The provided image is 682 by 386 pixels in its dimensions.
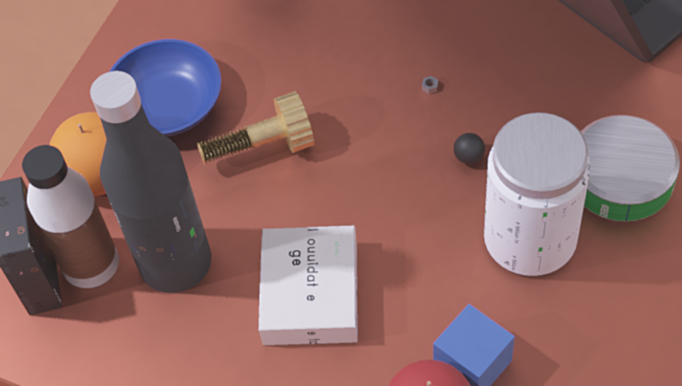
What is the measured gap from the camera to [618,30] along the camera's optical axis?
3.497 feet

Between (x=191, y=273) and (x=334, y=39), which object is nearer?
(x=191, y=273)

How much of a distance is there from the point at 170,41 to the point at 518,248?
366 millimetres

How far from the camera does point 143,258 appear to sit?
983mm

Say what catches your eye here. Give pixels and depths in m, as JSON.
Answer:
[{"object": "jar", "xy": [536, 193], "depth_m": 0.909}, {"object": "box", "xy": [26, 252], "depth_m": 0.946}]

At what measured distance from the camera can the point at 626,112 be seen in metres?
1.088

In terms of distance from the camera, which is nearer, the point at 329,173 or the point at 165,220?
the point at 165,220

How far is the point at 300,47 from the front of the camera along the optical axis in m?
1.148

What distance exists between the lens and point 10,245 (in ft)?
3.102

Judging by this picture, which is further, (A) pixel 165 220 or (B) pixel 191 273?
(B) pixel 191 273

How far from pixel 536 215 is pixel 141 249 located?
0.966 feet

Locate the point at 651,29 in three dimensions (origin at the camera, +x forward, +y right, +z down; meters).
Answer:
(1.118, 0.269, -0.142)

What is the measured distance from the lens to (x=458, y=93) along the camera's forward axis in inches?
43.69

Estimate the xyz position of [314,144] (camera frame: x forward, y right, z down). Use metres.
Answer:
(1.072, -0.022, -0.041)

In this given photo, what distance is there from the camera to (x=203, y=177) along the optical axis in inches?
42.57

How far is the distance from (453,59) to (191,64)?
23.0 centimetres

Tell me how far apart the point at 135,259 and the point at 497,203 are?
283mm

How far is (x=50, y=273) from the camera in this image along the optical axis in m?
1.005
